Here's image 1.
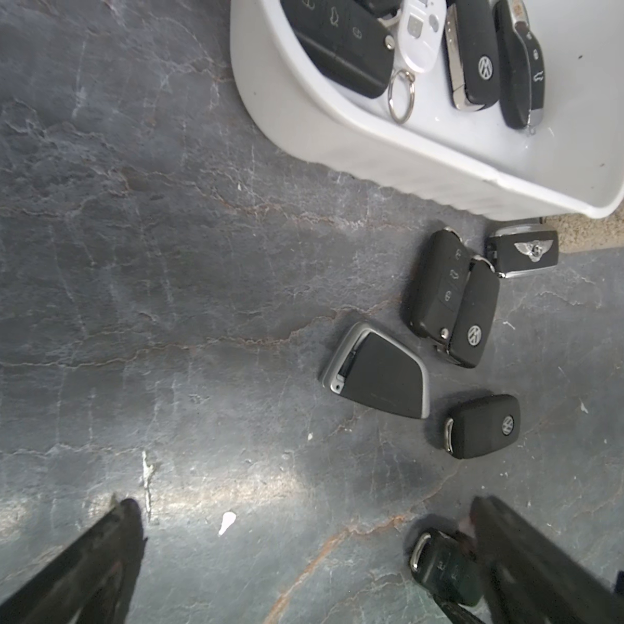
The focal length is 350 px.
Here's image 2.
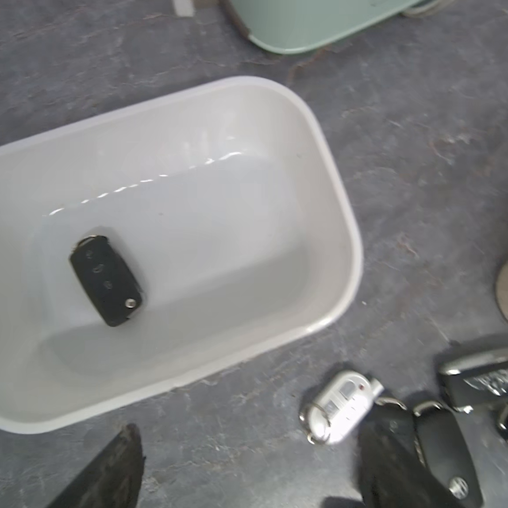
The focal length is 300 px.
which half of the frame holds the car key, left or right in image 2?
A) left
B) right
A
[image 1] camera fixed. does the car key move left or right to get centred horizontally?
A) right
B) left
B
